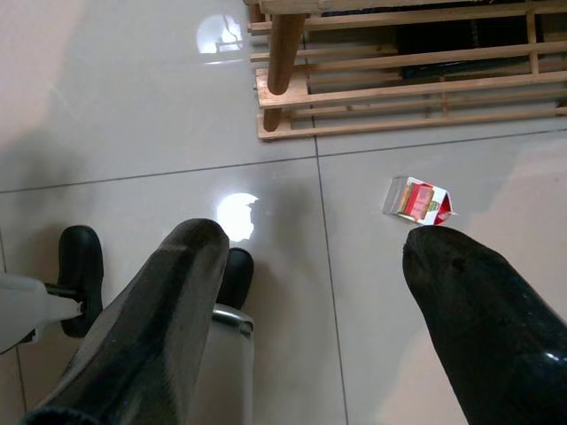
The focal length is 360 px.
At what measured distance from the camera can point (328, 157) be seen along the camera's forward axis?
2.150ft

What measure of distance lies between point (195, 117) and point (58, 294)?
14.58 inches

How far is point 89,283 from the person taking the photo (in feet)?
2.020

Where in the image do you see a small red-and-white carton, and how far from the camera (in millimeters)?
(419,200), 595 millimeters

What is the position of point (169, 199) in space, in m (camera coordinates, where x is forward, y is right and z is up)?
(0.644, -0.210, 0.026)

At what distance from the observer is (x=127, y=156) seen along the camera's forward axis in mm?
638

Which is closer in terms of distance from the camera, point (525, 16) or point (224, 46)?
point (525, 16)

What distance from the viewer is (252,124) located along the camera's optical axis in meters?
0.645

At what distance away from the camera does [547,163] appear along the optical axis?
672mm

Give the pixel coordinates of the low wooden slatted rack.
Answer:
(399, 85)

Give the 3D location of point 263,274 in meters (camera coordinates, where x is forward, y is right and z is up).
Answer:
(0.657, -0.038, -0.114)

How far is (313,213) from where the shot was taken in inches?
25.84

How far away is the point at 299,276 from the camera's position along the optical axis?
65.9 cm

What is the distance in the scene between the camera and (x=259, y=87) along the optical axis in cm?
38.9

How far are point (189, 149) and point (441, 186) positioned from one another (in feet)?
1.570

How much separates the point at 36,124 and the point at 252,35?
42.4 centimetres

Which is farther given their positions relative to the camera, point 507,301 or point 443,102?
point 443,102

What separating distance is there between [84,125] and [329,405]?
0.694 metres

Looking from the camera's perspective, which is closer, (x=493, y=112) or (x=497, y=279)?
(x=497, y=279)
